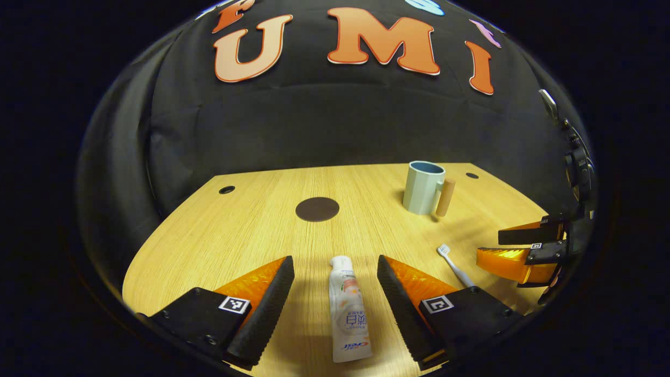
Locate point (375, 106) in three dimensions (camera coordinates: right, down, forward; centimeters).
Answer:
(13.4, -30.8, 50.1)

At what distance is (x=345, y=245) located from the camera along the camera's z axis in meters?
0.243

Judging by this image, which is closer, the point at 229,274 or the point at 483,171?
the point at 229,274

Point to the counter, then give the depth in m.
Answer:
(249,224), 0.288 m

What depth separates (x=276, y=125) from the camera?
51.9cm

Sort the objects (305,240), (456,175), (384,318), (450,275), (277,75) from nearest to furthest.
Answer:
(384,318) → (450,275) → (305,240) → (277,75) → (456,175)

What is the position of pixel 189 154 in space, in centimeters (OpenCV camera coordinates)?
(-59.0, -16.0, 51.0)

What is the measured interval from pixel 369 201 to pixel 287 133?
0.379 metres

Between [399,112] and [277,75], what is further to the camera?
[399,112]

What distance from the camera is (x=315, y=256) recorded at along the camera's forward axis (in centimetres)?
22.4

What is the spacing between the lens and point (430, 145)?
1.918 ft

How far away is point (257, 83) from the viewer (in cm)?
42.5

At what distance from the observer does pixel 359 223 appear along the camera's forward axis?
289mm

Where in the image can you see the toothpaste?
(347,311)

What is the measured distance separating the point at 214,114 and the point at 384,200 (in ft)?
2.104

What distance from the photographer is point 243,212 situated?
12.77 inches

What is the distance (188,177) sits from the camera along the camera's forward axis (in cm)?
53.4

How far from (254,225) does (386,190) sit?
0.974 feet

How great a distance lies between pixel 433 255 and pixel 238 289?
9.75 inches
